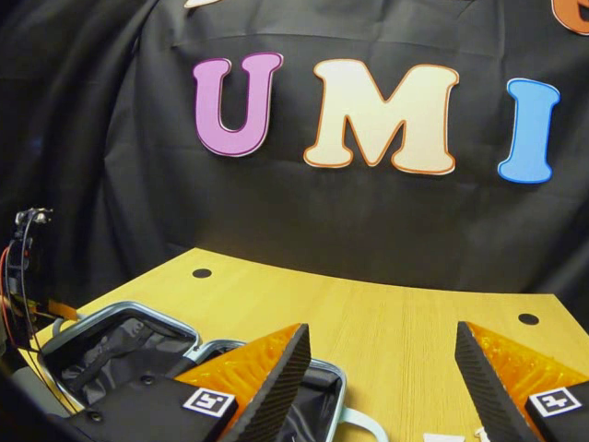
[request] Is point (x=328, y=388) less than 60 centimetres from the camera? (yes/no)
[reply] yes
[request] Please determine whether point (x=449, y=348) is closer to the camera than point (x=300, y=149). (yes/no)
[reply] yes
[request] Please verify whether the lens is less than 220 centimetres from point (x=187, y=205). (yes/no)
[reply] yes
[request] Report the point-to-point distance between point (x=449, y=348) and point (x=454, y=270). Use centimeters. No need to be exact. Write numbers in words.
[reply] thirty-one centimetres
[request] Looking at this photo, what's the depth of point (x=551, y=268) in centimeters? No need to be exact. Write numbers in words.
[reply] sixty-two centimetres
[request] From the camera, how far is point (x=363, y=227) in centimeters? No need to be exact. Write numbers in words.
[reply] seventy-six centimetres
